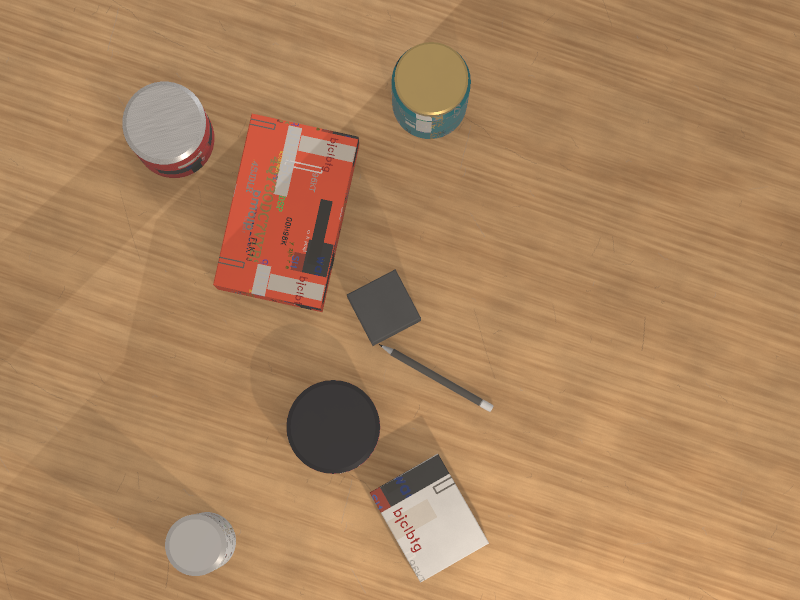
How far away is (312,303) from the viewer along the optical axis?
2217 millimetres

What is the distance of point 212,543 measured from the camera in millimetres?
2126

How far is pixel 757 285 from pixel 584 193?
7.12 inches

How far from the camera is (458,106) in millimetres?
2162

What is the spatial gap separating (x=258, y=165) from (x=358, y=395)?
227 millimetres

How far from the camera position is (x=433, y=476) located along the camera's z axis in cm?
223.6

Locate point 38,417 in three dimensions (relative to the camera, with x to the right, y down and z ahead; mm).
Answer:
(-333, 108, 2267)

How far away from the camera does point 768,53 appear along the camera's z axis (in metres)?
2.291

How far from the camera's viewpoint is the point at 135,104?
217.7 centimetres

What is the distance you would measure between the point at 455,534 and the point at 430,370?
153 millimetres

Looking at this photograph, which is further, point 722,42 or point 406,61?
point 722,42

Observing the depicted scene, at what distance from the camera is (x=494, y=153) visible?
7.495 ft

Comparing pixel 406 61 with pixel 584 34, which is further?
pixel 584 34

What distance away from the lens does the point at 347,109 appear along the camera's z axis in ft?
7.504

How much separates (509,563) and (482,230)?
30.7cm

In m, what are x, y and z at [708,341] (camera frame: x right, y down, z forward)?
(0.284, 0.038, 2.272)
